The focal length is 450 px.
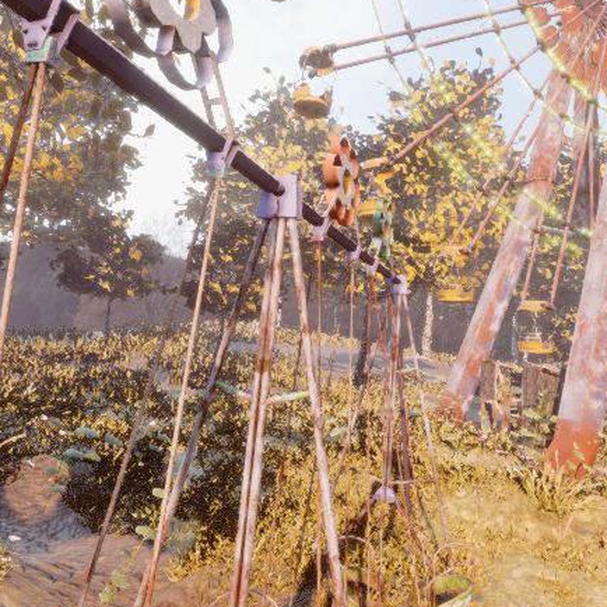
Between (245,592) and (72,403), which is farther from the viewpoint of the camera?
(72,403)

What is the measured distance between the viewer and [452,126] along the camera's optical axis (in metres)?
54.8

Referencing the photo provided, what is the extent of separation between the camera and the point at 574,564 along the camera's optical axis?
9.99m

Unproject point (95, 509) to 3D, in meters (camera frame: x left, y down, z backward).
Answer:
(5.39, 5.38, -12.96)

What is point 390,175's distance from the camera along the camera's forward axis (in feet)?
67.0

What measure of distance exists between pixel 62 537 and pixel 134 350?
26.8m

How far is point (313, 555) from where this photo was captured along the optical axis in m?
9.76

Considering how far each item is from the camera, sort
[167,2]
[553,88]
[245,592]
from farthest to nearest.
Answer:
[553,88] > [245,592] > [167,2]

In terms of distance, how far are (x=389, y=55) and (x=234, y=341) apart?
36131mm

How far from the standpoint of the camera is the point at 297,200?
13.8 ft

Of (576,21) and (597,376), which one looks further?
(576,21)

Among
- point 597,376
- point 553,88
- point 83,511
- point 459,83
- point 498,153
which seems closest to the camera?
point 83,511

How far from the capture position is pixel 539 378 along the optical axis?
1981 centimetres

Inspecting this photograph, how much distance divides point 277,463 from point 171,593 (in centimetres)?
782

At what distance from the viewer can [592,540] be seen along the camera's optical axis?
10632mm

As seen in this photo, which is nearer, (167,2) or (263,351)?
(167,2)

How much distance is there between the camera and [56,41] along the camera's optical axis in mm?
2065

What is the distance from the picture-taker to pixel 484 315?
82.9 ft

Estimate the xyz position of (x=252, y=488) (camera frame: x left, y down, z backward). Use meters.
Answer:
(0.42, 1.59, -4.10)

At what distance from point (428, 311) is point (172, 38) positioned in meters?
63.1

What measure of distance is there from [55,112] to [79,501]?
3480 centimetres

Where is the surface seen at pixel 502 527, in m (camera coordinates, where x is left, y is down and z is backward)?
(-5.18, 5.74, -11.53)

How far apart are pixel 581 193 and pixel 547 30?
10479 mm
